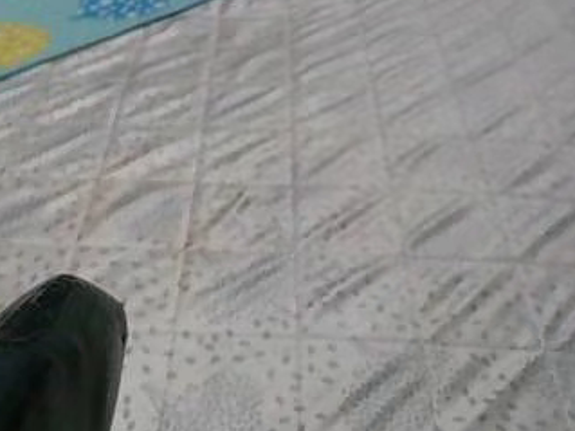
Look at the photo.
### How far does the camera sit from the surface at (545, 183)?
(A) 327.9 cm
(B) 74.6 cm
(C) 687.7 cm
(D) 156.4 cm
B

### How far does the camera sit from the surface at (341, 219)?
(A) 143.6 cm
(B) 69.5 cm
B

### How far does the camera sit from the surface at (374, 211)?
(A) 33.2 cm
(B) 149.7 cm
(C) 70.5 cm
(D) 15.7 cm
C

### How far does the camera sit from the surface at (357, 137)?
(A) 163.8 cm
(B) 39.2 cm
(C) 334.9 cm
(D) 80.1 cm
D

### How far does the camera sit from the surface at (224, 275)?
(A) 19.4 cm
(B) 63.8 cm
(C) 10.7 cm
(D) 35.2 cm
B

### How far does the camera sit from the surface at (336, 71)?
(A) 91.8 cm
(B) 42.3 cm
A

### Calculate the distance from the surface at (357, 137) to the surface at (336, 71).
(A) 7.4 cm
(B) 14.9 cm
B

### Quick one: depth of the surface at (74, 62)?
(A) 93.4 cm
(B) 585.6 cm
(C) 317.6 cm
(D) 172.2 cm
A

